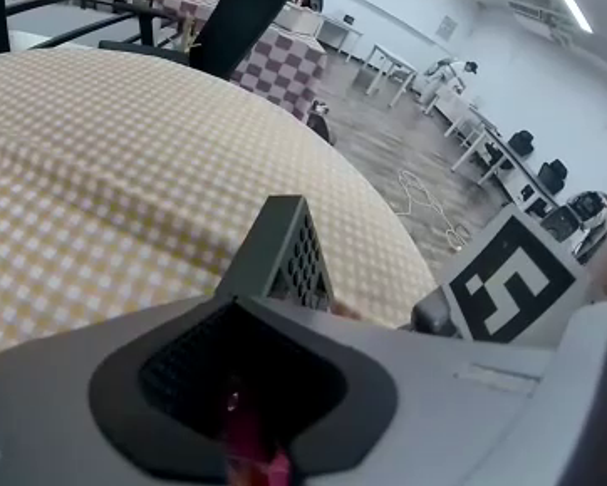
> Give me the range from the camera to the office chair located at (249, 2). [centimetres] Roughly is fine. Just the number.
59
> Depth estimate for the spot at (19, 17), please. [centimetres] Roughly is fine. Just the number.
107
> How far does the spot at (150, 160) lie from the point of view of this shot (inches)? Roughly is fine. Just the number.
11
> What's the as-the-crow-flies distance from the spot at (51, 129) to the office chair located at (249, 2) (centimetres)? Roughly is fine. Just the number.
80
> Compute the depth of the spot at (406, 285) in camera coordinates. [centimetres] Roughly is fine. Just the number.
41
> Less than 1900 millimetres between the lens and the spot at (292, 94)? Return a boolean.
True
